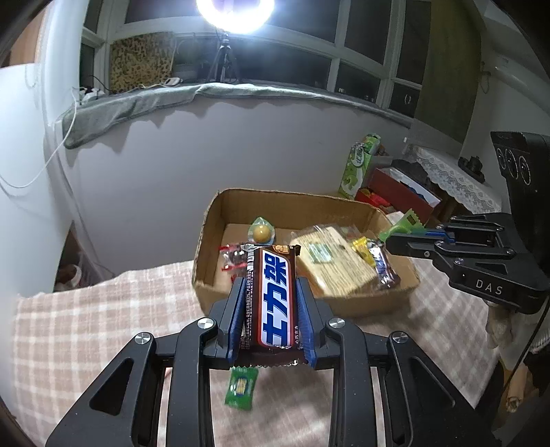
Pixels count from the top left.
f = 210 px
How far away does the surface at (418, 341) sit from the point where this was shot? about 20.3 centimeters
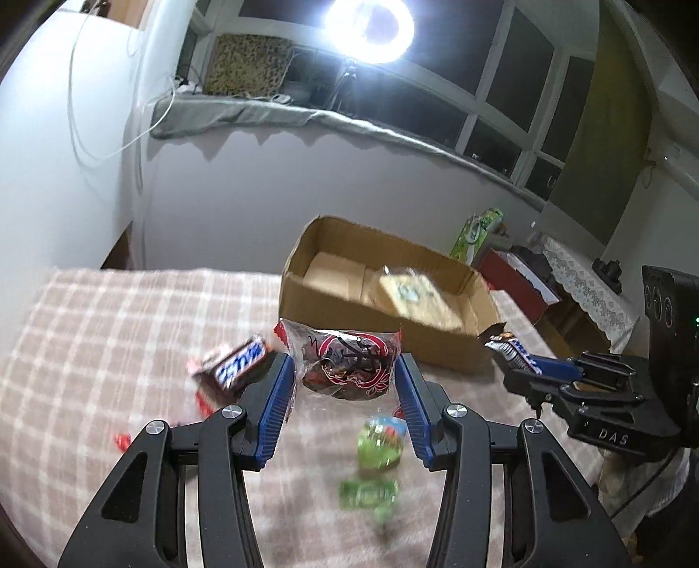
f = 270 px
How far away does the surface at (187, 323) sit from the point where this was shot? about 24.3 centimeters
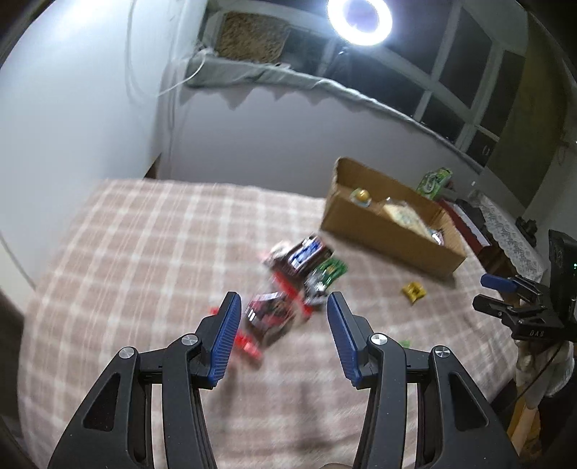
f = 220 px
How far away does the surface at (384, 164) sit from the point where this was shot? about 81.1 centimeters
